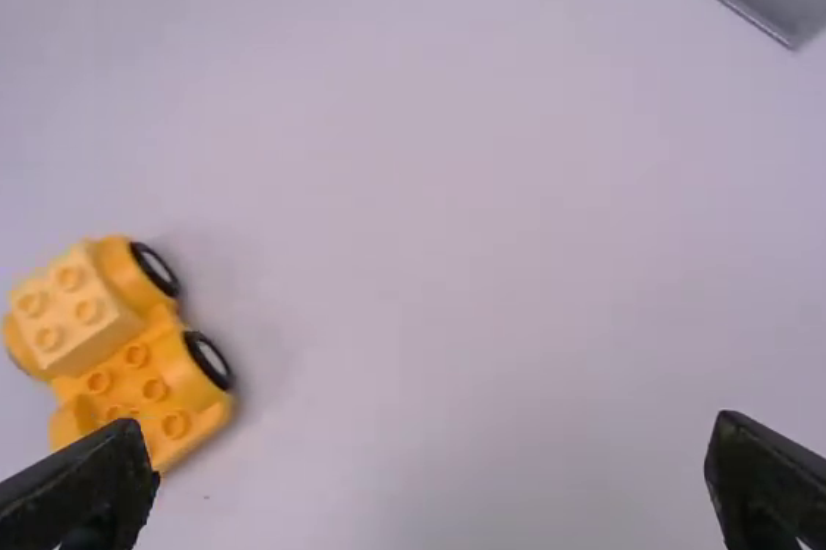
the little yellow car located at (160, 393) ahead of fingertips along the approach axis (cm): 9.2
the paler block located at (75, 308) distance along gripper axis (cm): 10.2
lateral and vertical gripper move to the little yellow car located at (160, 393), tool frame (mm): left: 97; down: 69
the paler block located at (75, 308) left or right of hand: left
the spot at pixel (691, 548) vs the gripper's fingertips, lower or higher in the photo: lower
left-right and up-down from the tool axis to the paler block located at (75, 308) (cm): left: 12.6; down: 3.9
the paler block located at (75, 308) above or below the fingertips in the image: above
